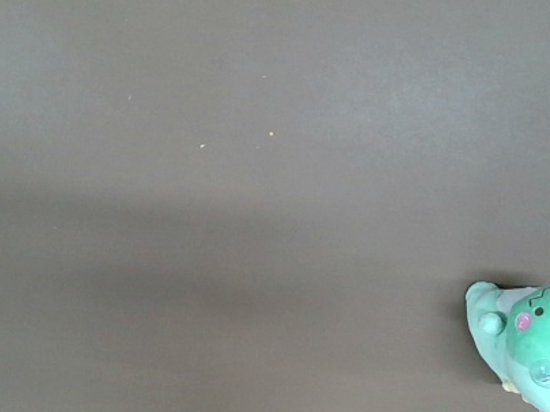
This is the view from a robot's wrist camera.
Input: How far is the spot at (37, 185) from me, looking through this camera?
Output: 64.6 cm
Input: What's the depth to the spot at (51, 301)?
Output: 66.2 cm
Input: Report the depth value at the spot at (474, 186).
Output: 59.4 cm
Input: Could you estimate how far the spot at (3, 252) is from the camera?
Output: 66.0 cm
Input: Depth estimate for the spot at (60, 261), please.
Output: 65.4 cm
